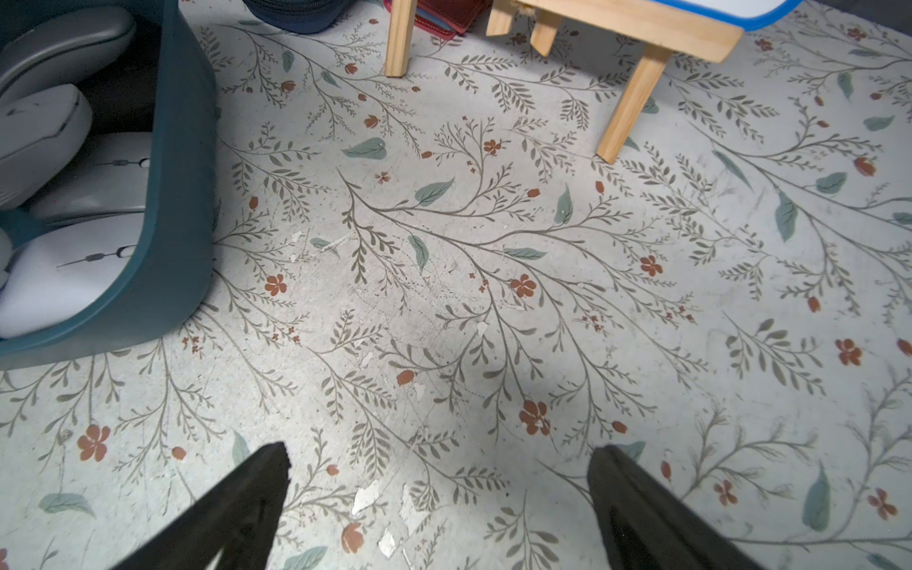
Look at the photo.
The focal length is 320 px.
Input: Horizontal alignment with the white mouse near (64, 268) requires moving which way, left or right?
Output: left
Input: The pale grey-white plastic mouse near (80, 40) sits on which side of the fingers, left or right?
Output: left
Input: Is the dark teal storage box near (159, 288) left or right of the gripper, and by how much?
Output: left: 14.0 centimeters
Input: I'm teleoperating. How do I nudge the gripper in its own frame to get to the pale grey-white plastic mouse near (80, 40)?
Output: left: 22.6 centimeters, then up: 12.3 centimeters, then forward: 17.4 centimeters
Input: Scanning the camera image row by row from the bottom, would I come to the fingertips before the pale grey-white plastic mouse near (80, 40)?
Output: yes
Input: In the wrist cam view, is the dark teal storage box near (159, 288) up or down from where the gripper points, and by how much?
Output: up: 1.4 centimeters
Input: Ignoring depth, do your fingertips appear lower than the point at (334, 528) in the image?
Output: no
